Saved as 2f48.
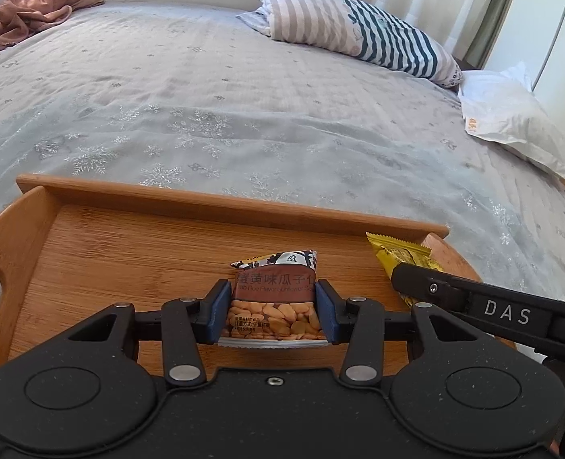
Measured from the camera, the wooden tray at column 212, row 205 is 205 millimeters away.
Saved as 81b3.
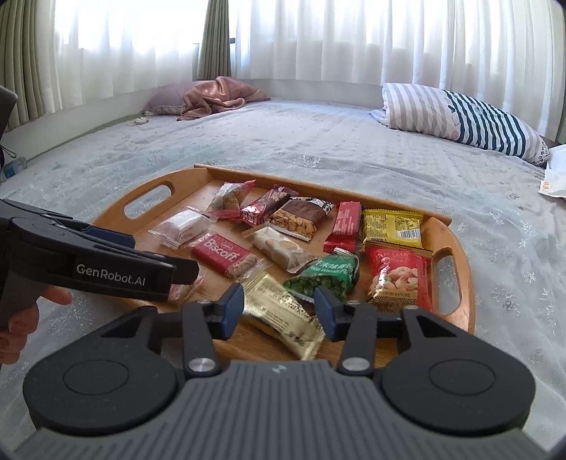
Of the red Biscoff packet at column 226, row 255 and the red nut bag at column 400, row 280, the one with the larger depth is the red Biscoff packet.
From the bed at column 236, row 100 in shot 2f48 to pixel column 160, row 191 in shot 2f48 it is 241 millimeters.
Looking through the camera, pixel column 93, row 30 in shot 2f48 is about 534 millimeters away.
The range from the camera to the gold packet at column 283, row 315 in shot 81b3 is 149 millimeters.
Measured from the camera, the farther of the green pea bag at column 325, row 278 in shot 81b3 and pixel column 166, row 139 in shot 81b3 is pixel column 166, row 139 in shot 81b3.
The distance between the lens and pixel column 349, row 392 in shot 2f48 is 56 millimeters.
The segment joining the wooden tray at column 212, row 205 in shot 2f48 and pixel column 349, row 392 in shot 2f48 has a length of 170 millimeters.
